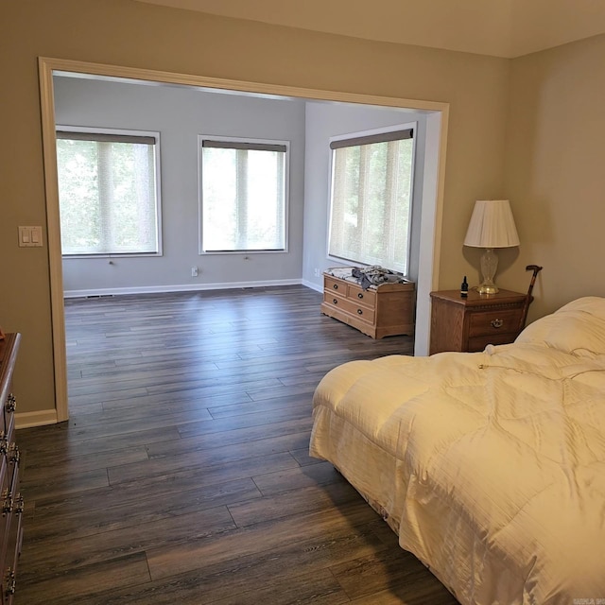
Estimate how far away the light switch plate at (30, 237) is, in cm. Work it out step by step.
Edge pixels: (18, 236), (42, 236)
Actual span: about 14.6 cm
Apparent span = 42 - 18 = 24 px
Focal length: about 560 px
Depth = focal length * actual span / apparent span = 560 * 14.6 / 24 = 340.7 cm
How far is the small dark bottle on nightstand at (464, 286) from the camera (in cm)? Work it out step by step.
Edge pixels: (465, 276), (463, 298)
Actual span: about 17.3 cm
Apparent span = sqrt((465 - 463)^2 + (298 - 276)^2) = 22 px
Depth = focal length * actual span / apparent span = 560 * 17.3 / 22 = 440.4 cm
